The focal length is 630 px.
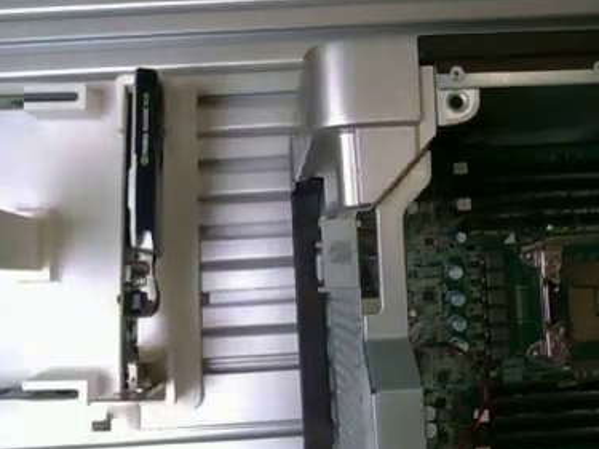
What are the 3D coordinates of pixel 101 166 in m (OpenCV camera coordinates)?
(-0.116, -0.034, 0.366)

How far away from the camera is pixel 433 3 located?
0.398m

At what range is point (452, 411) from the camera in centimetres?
35.8

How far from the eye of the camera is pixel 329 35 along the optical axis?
0.392m

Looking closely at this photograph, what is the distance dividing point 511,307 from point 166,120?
230mm

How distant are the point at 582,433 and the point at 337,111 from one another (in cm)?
26.2

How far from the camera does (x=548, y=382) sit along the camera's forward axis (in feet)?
1.188

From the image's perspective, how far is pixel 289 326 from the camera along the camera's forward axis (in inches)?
14.72

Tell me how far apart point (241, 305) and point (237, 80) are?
0.137 metres

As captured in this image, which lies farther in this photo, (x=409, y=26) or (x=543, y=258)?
(x=409, y=26)

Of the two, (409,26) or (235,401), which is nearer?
(235,401)

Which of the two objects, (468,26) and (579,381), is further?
(468,26)

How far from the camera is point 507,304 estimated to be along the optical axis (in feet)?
1.203

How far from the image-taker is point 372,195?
0.716ft

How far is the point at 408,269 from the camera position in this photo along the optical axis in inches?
14.40

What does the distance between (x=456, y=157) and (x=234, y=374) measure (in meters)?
0.180

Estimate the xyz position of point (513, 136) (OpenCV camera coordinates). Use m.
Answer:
(0.123, -0.050, 0.367)

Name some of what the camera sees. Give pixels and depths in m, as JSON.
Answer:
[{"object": "dark card", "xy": [139, 232], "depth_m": 0.295}, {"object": "white holder", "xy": [10, 320], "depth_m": 0.355}]
